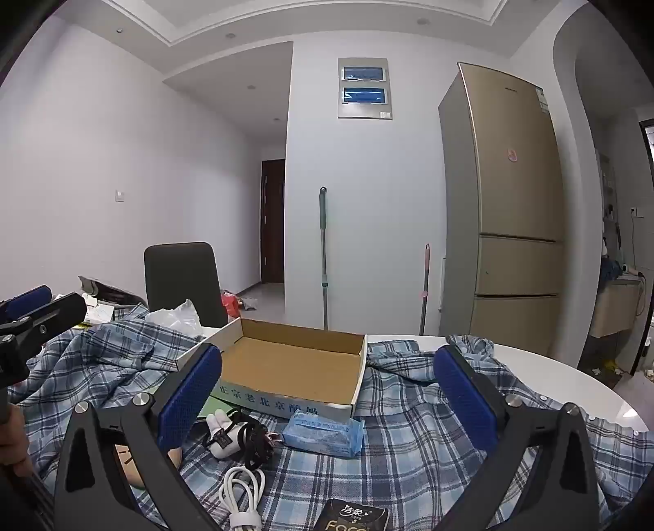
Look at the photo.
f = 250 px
depth from camera for the spot at pixel column 173, row 241
2.07 metres

Which is closer to the camera if you compare the spot at pixel column 419, row 455 and the spot at pixel column 392, row 299?
The spot at pixel column 419, row 455

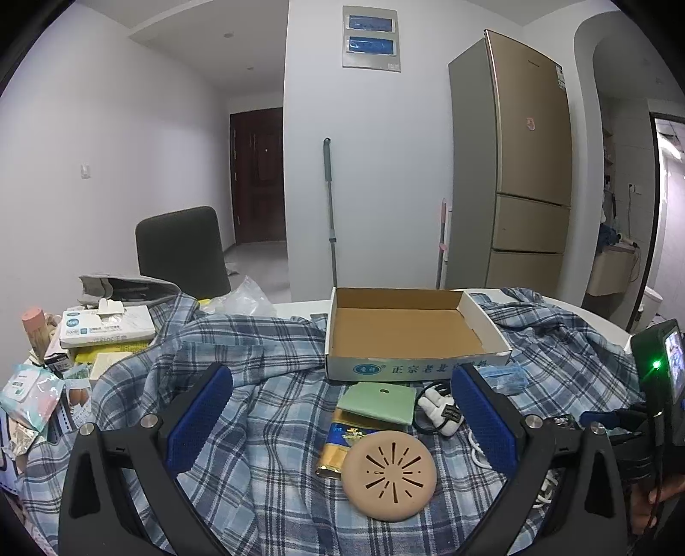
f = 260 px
depth from camera for the spot at pixel column 155, row 270
0.82 metres

Which is closer to the camera if you compare the spot at pixel column 465, row 275 and the spot at pixel column 133, row 376?
The spot at pixel column 133, row 376

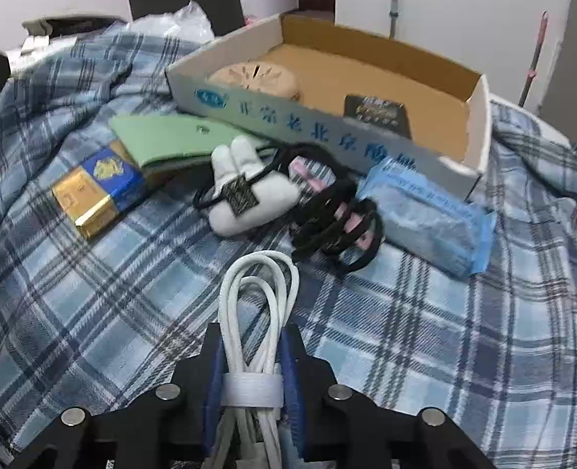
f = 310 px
depth from camera for the spot at pixel column 53, row 333
0.12 metres

Which is closer to the camera if you compare the spot at pixel column 30, row 273 and the spot at pixel column 76, row 417?
The spot at pixel column 76, row 417

